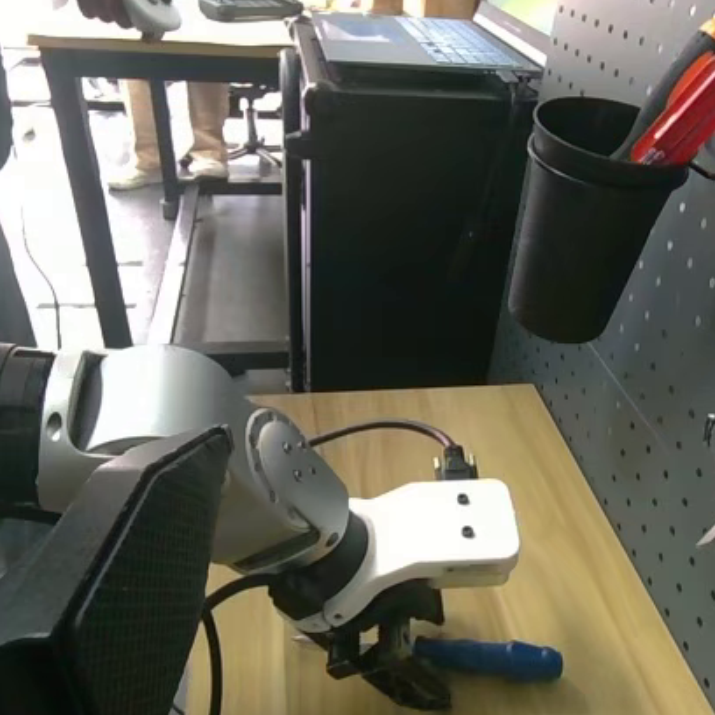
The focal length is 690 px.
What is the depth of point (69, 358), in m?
0.242
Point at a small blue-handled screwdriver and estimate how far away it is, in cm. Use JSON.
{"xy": [516, 661], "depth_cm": 38.8}
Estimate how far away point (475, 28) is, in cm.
92.0
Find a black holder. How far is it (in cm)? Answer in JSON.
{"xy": [589, 205], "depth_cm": 35.1}
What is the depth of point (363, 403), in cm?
64.2
